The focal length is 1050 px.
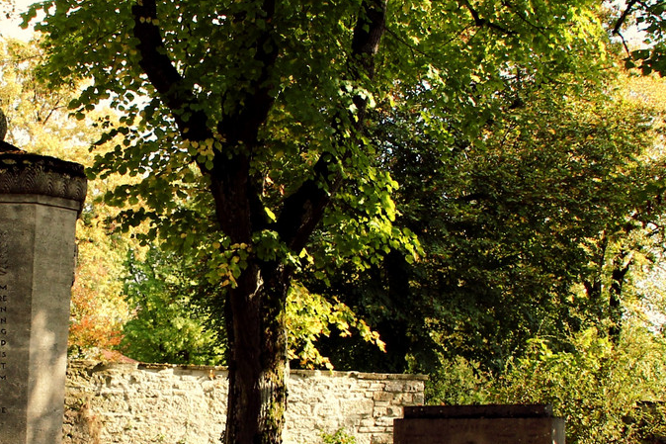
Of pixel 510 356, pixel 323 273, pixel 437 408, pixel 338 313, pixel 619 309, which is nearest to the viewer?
pixel 437 408

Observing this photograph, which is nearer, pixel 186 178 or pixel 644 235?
pixel 186 178

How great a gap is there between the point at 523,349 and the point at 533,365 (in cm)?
848

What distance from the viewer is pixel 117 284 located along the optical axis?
32.9 meters

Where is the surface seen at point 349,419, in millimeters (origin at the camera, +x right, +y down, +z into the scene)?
(280, 3426, 18219)

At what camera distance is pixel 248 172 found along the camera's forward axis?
11.6 meters

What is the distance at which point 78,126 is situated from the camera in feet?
105

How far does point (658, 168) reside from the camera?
25614 millimetres

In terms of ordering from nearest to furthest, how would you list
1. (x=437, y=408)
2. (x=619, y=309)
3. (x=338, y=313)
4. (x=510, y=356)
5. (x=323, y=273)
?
(x=437, y=408) → (x=323, y=273) → (x=338, y=313) → (x=510, y=356) → (x=619, y=309)

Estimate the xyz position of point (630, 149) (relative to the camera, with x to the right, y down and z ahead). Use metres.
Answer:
(6.46, -1.52, 24.76)

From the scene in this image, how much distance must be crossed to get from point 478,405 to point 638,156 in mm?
16028

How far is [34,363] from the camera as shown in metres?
6.00

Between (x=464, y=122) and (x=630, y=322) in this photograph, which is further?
(x=630, y=322)

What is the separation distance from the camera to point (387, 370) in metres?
22.1

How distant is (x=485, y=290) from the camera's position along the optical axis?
72.5 feet

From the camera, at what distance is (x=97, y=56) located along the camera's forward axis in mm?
12310

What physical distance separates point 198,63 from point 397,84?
4.60 m

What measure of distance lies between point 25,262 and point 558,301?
1833 centimetres

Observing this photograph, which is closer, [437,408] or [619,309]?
[437,408]

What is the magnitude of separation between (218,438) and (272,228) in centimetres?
641

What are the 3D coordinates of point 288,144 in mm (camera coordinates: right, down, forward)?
(-516, -848, 11872)

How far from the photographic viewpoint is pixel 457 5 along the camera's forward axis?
1360 centimetres

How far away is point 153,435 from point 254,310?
224 inches
